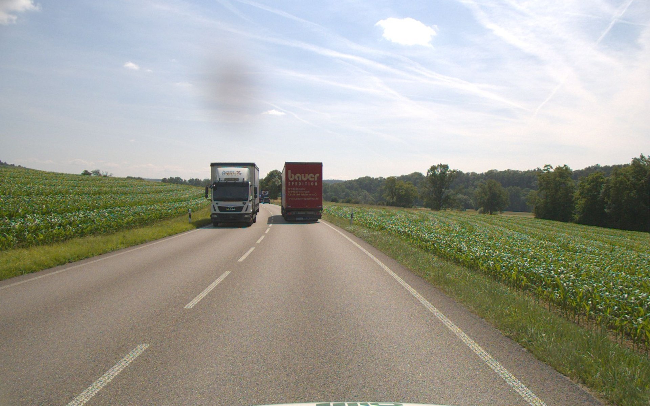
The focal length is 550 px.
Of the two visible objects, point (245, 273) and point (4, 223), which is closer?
point (245, 273)

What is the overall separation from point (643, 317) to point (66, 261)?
12.4 meters

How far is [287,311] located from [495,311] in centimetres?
287

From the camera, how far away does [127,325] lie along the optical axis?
22.0 ft

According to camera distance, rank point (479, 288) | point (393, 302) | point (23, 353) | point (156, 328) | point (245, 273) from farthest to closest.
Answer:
1. point (245, 273)
2. point (479, 288)
3. point (393, 302)
4. point (156, 328)
5. point (23, 353)

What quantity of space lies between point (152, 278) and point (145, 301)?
8.29 ft

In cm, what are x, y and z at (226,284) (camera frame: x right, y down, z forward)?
(-189, 148, 994)

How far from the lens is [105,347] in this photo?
226 inches

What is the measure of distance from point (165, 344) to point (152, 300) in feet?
9.02

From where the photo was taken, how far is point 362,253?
52.3 feet

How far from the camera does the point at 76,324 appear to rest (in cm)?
672

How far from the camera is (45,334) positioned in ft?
20.5

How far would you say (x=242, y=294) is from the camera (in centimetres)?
887

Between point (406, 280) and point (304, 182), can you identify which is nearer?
point (406, 280)

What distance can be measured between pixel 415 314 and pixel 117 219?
2415 centimetres

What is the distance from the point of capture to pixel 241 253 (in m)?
15.9

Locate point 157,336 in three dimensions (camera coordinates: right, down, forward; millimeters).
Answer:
(-1960, 1480, 6215)

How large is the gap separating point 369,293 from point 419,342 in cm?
306

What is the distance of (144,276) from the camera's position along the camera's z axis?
10.9m

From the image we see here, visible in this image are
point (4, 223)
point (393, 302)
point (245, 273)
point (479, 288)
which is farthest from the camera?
point (4, 223)

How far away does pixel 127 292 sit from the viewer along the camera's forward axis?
30.1 feet

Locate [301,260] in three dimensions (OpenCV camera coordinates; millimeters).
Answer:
(-748, 1481, 13919)

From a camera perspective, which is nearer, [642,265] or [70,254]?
[70,254]
